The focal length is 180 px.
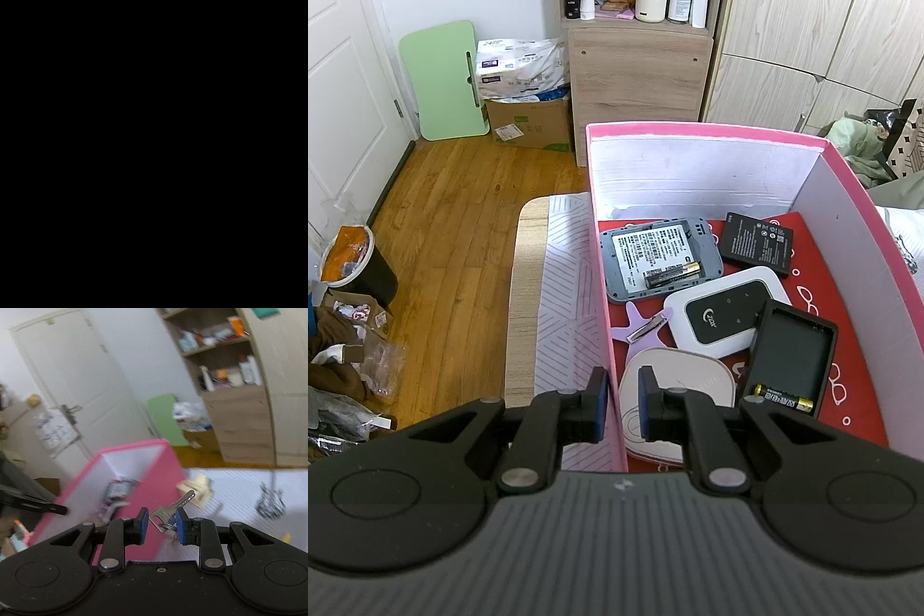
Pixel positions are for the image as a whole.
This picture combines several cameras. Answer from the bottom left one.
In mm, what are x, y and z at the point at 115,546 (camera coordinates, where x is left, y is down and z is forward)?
(16, 35, 66)

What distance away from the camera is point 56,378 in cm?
122.0

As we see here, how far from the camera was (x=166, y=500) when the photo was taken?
0.962 ft

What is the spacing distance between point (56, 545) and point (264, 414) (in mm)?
1205

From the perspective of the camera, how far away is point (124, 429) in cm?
177.9

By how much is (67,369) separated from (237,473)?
62.70 inches

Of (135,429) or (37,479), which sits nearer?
(37,479)

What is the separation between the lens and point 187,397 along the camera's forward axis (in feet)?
5.189

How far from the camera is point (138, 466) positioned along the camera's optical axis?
15.88 inches

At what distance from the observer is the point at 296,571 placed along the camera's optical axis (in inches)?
1.47

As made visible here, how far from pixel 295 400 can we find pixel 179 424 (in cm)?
100.4

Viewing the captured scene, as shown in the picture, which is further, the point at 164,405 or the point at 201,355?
the point at 164,405

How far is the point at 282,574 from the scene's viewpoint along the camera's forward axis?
3.9 centimetres

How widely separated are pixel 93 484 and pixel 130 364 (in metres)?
1.614

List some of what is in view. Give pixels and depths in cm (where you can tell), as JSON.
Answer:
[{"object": "cream clip", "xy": [198, 490]}, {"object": "pink box", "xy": [154, 488], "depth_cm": 26.7}]

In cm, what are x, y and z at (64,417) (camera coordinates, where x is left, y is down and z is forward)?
(74.9, -38.1, 130.5)

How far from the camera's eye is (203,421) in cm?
144.0

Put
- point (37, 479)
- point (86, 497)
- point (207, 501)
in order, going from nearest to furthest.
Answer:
1. point (207, 501)
2. point (86, 497)
3. point (37, 479)
